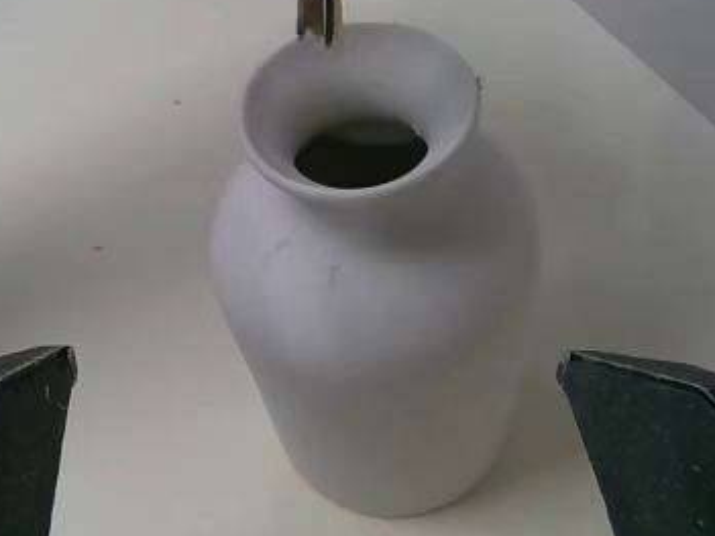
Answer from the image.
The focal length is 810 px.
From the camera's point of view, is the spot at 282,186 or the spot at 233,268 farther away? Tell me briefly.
the spot at 233,268

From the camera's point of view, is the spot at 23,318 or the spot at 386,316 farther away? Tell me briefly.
the spot at 23,318

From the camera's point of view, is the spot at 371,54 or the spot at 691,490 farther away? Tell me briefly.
the spot at 371,54

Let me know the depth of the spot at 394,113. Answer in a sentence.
The depth is 18.0 centimeters.

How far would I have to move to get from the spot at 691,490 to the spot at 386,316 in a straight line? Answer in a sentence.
They're about 9.3 centimeters apart.

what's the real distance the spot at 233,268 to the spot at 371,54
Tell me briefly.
Estimated: 5.7 centimeters.

